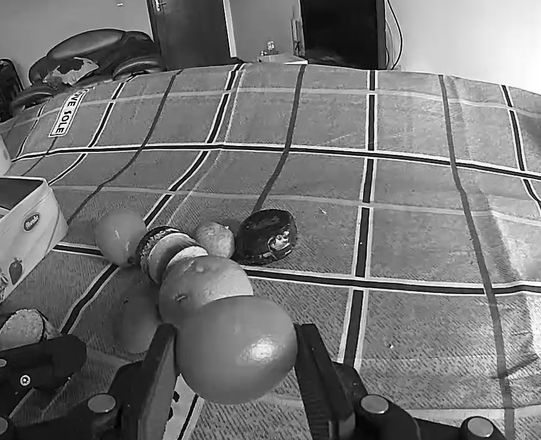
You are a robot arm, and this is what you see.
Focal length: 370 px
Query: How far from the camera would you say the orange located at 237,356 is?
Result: Roughly 9.9 centimetres
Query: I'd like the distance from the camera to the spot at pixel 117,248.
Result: Roughly 21.4 centimetres
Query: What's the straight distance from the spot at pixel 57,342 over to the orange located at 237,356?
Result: Roughly 9.2 centimetres
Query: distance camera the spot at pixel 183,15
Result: Roughly 382.6 centimetres
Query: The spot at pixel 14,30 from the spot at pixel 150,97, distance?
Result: Roughly 427.7 centimetres
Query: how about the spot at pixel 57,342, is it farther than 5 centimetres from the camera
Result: Yes
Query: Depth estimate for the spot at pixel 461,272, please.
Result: Roughly 19.7 centimetres
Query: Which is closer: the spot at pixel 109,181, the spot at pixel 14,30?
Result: The spot at pixel 109,181
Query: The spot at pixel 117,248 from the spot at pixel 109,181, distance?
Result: Roughly 13.6 centimetres
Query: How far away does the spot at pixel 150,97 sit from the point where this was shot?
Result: Roughly 40.7 centimetres
